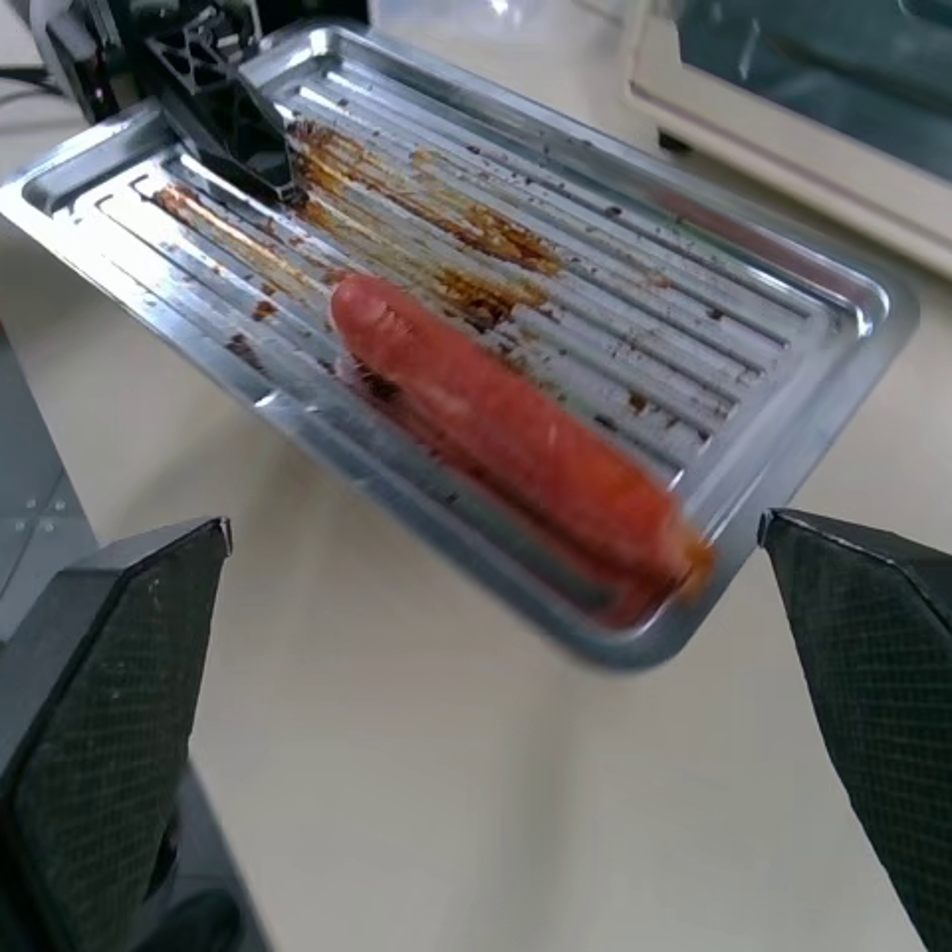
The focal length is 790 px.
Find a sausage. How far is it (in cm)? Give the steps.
Location: (482, 415)
Edge pixels: (484, 482), (549, 399)
Size in pixels = sqrt((549 - 484)**2 + (482 - 399)**2) = 105 px
Actual size ~ 2.3 cm
Distance = focal length * actual size / size in pixels = 790 * 2.3 / 105 = 17.3 cm
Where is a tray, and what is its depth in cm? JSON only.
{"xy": [716, 338], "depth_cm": 20.4}
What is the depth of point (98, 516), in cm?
22.6
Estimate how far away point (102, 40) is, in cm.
24.7
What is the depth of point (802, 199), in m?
0.315
